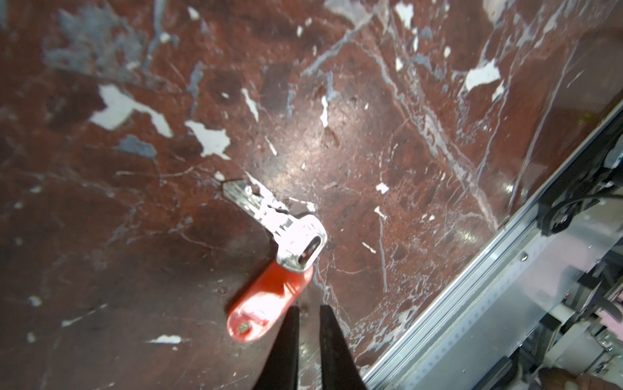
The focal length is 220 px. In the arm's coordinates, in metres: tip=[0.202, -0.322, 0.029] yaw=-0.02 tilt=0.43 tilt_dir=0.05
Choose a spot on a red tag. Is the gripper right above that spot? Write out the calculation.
Red tag: at (263, 304)
Where the gripper would land: (296, 296)
Offset right in the image ≈ -0.016 m
Offset up in the image ≈ 0.001 m
Image right, in the arm's axes = (cos(yaw), sin(yaw)) = (cos(-0.02), sin(-0.02)) = (1.000, -0.020)
Image up, in the arm's axes = (-sin(yaw), cos(yaw)) = (0.020, 1.000)
Move = offset right · image right + offset up · image up = -0.016 · (1.000, -0.020) + 0.001 · (0.020, 1.000) = (-0.016, 0.001) m
Target = tip + move = (0.202, -0.322) + (-0.016, 0.001) = (0.186, -0.321) m
Distance to move = √((-0.016)² + 0.001²) = 0.016 m
Lined up (within 0.02 m)? 0.016 < 0.02, so yes
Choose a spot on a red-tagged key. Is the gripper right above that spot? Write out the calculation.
Red-tagged key: at (286, 236)
Where the gripper would land: (296, 296)
Offset right in the image ≈ -0.002 m
Offset up in the image ≈ 0.028 m
Image right, in the arm's axes = (cos(yaw), sin(yaw)) = (cos(-0.02), sin(-0.02)) = (1.000, -0.020)
Image up, in the arm's axes = (-sin(yaw), cos(yaw)) = (0.020, 1.000)
Move = offset right · image right + offset up · image up = -0.002 · (1.000, -0.020) + 0.028 · (0.020, 1.000) = (-0.001, 0.028) m
Target = tip + move = (0.202, -0.322) + (-0.001, 0.028) = (0.201, -0.294) m
Distance to move = √((-0.001)² + 0.028²) = 0.028 m
Lined up (within 0.02 m)? 0.028 ≥ 0.02, so no
